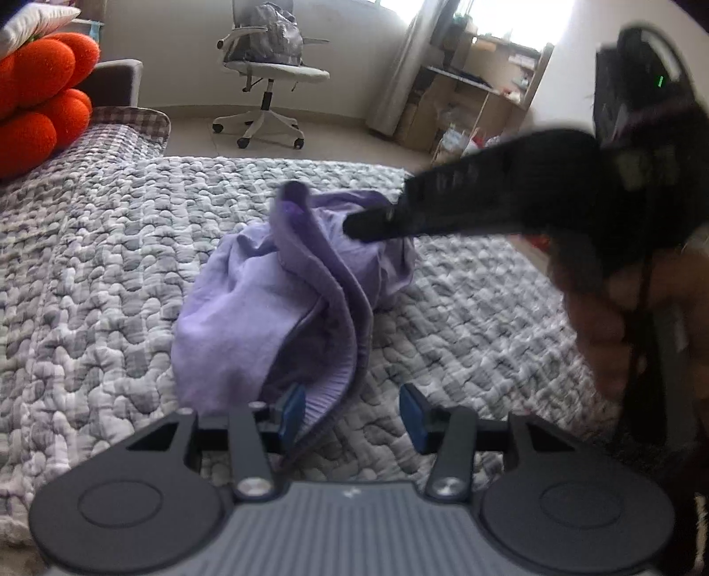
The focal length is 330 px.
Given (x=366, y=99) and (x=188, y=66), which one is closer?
(x=188, y=66)

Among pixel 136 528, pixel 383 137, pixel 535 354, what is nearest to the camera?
pixel 136 528

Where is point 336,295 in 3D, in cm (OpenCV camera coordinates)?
(-0.8, -1.0, 18.1)

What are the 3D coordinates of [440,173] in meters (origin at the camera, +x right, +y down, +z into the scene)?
(0.035, -0.056, 0.122)

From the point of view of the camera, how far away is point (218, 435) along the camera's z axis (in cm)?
9.2

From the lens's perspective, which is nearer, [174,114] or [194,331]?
[194,331]

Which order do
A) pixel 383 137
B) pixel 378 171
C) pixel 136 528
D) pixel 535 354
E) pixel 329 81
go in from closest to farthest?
pixel 136 528, pixel 535 354, pixel 378 171, pixel 329 81, pixel 383 137

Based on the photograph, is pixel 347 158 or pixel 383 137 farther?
pixel 383 137

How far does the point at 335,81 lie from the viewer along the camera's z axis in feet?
6.846

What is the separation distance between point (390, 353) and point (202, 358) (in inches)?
5.35

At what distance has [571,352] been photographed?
318mm

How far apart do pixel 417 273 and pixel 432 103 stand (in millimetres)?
2497

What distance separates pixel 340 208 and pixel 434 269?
0.127 meters

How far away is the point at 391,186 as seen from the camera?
48.4 centimetres

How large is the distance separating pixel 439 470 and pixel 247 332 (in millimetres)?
134

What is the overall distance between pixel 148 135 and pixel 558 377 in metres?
0.885

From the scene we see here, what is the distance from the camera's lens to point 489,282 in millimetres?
364

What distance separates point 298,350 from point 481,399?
0.146m

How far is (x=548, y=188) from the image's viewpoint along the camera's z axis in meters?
0.095

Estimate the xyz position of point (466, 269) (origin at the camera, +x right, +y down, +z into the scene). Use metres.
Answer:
(0.132, -0.051, 0.367)

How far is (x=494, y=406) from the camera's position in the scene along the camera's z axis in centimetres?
23.7

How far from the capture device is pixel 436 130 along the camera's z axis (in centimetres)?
231.3

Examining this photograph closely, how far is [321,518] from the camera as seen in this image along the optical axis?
0.178ft
